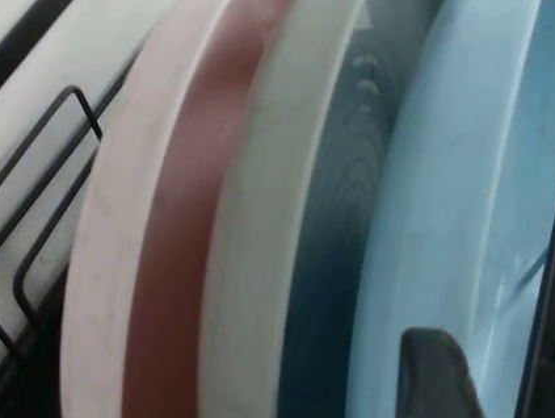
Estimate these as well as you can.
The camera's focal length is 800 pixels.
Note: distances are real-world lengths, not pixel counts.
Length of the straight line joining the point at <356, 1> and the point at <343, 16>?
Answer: 0.4 centimeters
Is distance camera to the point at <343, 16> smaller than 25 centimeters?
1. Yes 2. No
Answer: 1
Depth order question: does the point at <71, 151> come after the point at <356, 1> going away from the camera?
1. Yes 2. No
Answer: 1
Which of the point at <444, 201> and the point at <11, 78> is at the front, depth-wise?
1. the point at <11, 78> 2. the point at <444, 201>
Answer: 2
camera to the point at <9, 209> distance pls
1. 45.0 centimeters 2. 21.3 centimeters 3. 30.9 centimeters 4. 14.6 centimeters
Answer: 3
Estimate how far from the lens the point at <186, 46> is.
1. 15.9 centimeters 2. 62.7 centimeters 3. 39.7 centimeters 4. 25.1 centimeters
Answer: 1
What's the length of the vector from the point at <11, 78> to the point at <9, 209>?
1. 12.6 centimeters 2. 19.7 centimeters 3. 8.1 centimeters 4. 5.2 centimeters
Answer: 4
